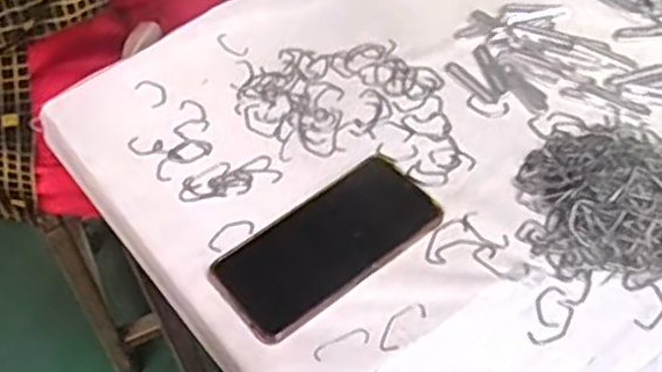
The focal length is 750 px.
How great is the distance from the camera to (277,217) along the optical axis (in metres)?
0.570

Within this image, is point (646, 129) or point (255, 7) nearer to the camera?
point (646, 129)

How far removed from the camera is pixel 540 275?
0.547m

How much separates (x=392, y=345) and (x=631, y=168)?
21.3 centimetres

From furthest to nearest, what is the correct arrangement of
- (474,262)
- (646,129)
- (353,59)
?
(353,59), (646,129), (474,262)

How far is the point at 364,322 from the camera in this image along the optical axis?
0.526 m

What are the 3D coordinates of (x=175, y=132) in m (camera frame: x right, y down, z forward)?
(-0.130, -0.045, 0.626)

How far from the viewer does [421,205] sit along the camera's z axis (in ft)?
1.874

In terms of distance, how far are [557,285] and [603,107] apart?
176mm

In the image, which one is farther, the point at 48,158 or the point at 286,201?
the point at 48,158

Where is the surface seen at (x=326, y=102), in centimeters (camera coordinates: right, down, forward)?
(-0.4, -7.1, 64.8)

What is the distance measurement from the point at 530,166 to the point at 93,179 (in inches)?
13.91

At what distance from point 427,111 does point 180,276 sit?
249 millimetres

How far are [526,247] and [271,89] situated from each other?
0.830 ft

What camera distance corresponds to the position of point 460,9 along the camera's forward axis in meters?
0.708

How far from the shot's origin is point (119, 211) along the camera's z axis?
590 mm

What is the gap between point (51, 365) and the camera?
136.2cm

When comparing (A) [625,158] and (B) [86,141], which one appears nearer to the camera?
(A) [625,158]

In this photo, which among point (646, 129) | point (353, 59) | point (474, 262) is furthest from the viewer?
point (353, 59)

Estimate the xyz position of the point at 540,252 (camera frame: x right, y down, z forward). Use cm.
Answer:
(15.4, 4.9, 55.9)

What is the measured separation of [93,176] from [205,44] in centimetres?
16.2

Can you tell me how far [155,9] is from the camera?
843mm

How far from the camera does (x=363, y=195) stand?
57.8 centimetres
